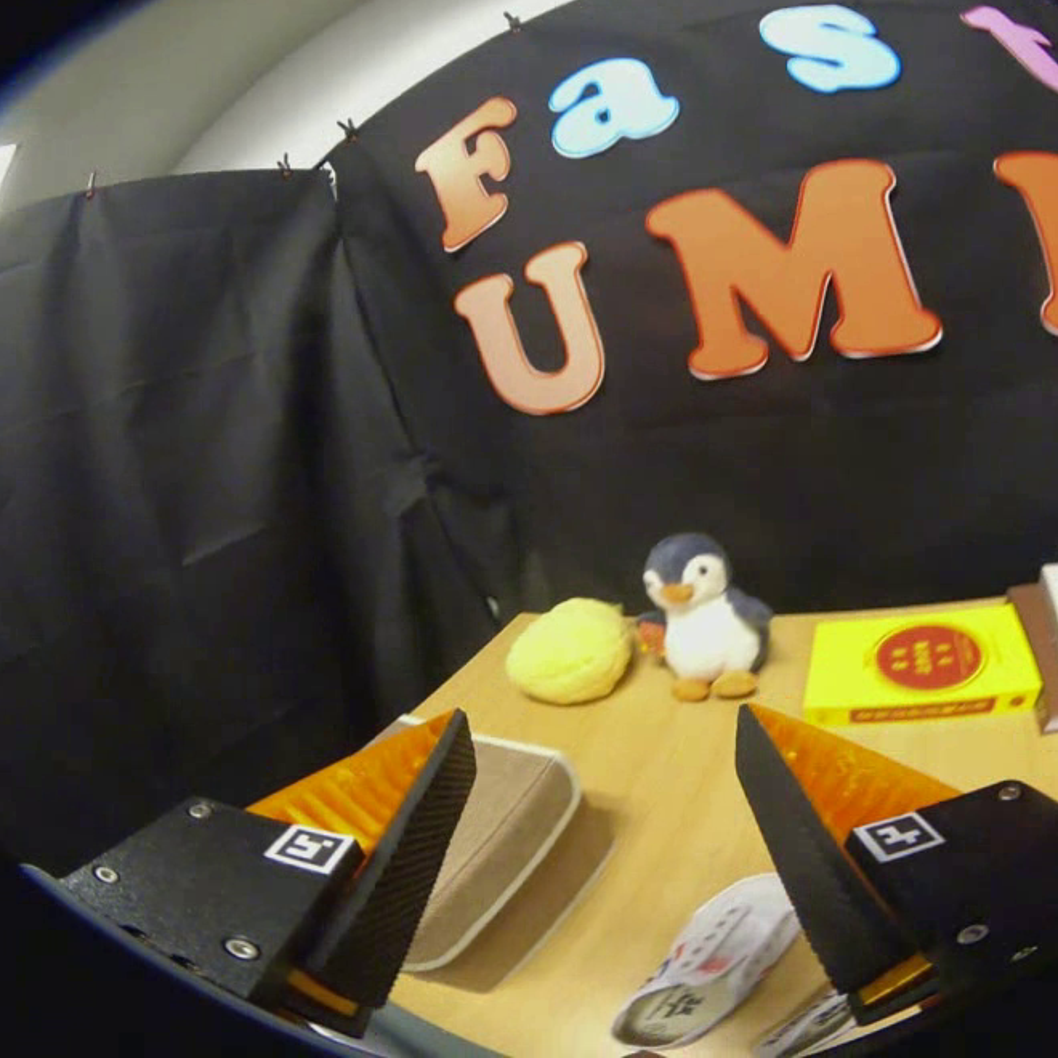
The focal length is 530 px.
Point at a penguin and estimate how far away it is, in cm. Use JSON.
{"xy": [704, 613], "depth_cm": 61.2}
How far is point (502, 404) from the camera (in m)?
1.008
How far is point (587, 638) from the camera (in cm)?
64.8
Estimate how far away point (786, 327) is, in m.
0.670
